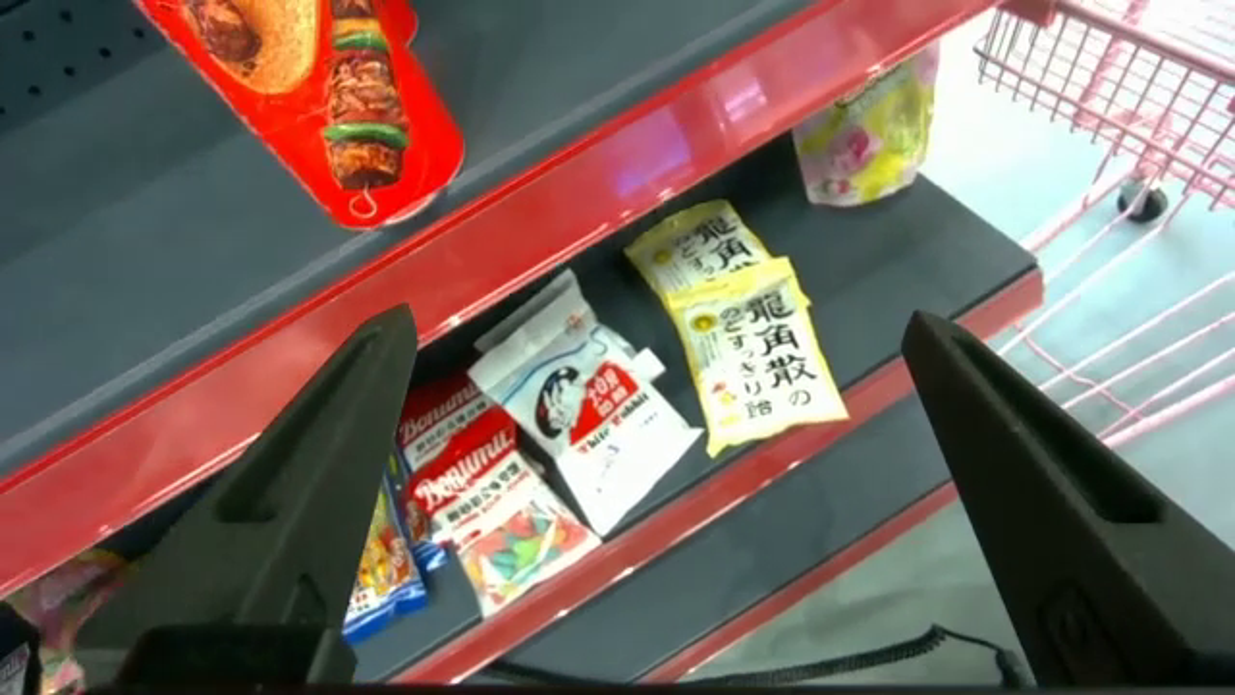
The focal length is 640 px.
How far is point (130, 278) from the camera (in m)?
0.29
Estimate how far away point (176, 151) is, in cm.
34.3
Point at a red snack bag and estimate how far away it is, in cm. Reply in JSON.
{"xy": [521, 539], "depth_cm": 60.1}
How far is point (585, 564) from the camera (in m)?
0.60
